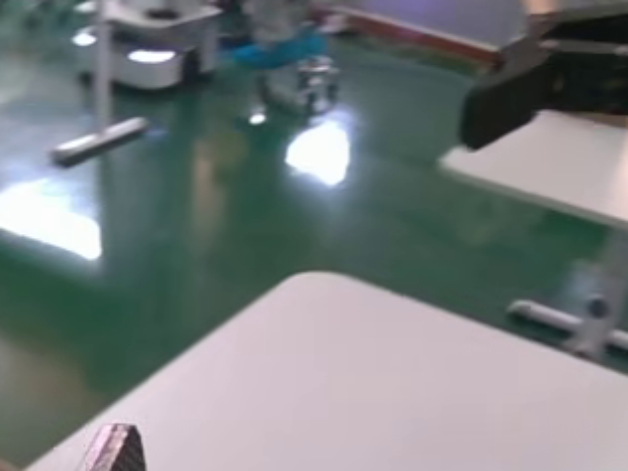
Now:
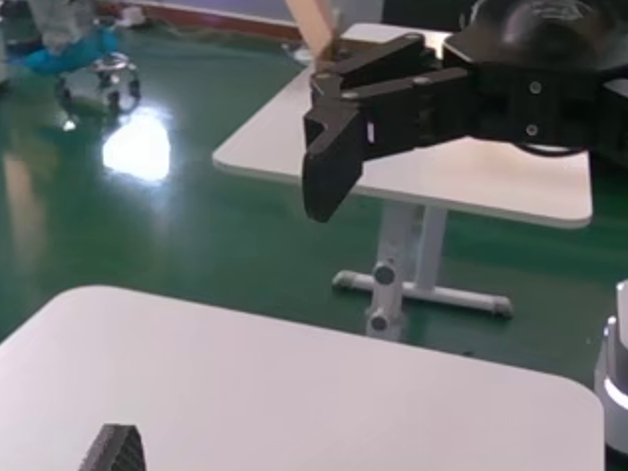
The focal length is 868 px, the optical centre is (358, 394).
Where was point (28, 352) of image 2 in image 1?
[257, 331]
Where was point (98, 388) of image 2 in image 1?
[326, 378]
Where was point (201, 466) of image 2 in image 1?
out of view
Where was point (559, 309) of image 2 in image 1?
out of view
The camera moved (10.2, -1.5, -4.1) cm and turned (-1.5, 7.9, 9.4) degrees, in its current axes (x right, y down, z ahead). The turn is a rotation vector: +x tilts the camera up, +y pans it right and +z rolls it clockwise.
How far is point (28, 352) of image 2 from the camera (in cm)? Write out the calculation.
In image 1: (257, 331)
Lens distortion: small
With the camera's turn undone = (257, 331) rotated by (1.5, -7.9, -9.4) degrees = (122, 334)
Disparity in x = 122 - 28 = 94 px
Pixels from centre = 122 - 358 = -236 px
Depth = (focal length * move right - pixels from centre * move ahead) / disparity = (868 * 10.2 - (-236) * (-4.1)) / 94 = (8853.6 - 967.6) / 94 = 7886 / 94 = 83.9 cm
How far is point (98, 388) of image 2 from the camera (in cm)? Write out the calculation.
In image 1: (326, 378)
Lens distortion: small
With the camera's turn undone = (326, 378) rotated by (1.5, -7.9, -9.4) degrees = (201, 370)
Disparity in x = 201 - 98 = 103 px
Pixels from centre = 201 - 358 = -157 px
Depth = (focal length * move right - pixels from centre * move ahead) / disparity = (868 * 10.2 - (-157) * (-4.1)) / 103 = (8853.6 - 643.7) / 103 = 8209.9 / 103 = 79.7 cm
